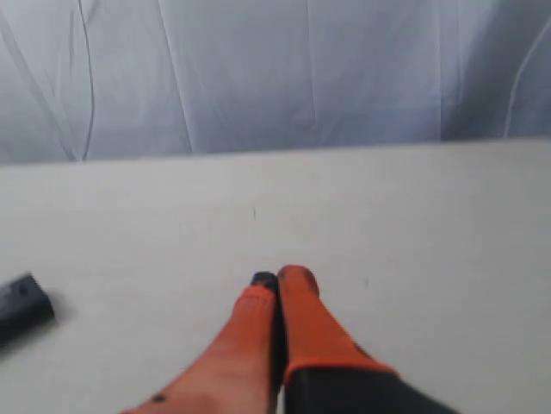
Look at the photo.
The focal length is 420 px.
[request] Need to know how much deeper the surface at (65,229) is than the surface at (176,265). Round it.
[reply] 8 cm.
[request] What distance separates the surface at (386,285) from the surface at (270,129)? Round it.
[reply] 45 cm.
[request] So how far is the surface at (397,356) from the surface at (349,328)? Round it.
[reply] 5 cm.
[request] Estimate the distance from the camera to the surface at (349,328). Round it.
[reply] 37 cm.
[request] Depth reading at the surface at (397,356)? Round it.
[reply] 34 cm.
